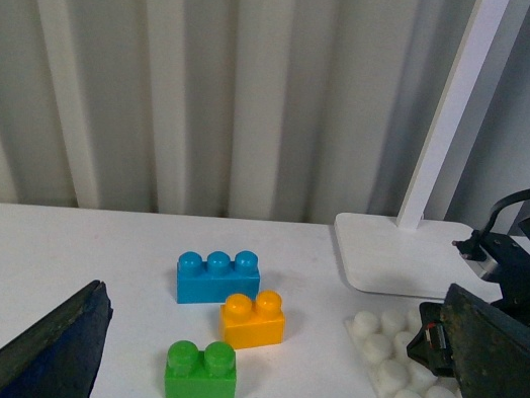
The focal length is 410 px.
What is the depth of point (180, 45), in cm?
54.4
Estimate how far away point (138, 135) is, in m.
0.659
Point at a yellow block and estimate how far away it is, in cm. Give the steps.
Location: (254, 319)
Opposite edges: (219, 324), (283, 315)
Apparent size = √((283 - 219)² + (324 - 315)²) = 65 px
Physical size ≈ 6.8 cm
Depth = focal length · physical size / apparent size = 410 · 6.8 / 65 = 42.9 cm
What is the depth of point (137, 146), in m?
0.670
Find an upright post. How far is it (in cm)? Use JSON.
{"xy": [439, 124], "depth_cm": 51.1}
